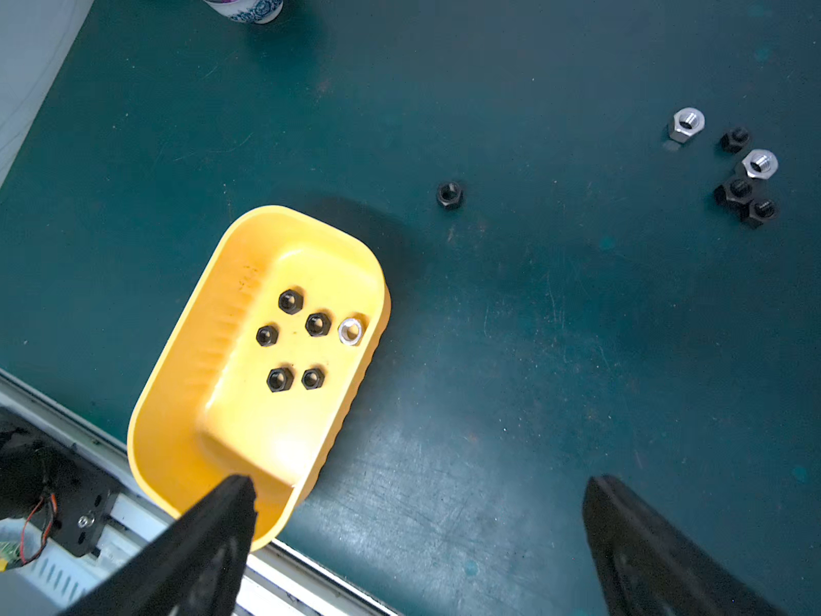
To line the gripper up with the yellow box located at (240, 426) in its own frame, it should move 16.6 centimeters left and 16.5 centimeters down.
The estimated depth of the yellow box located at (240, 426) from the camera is 33.9 centimeters.
